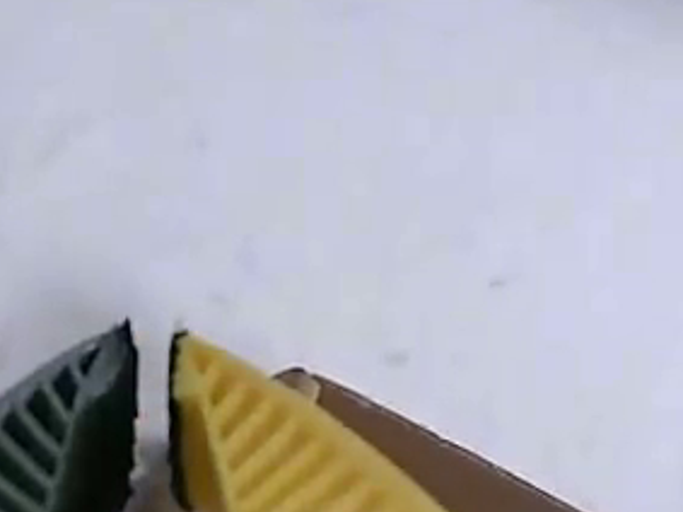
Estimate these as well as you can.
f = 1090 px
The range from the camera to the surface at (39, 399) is 11.8 centimetres.
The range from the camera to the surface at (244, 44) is 29.0 centimetres.
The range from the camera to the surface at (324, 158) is 28.9 centimetres.
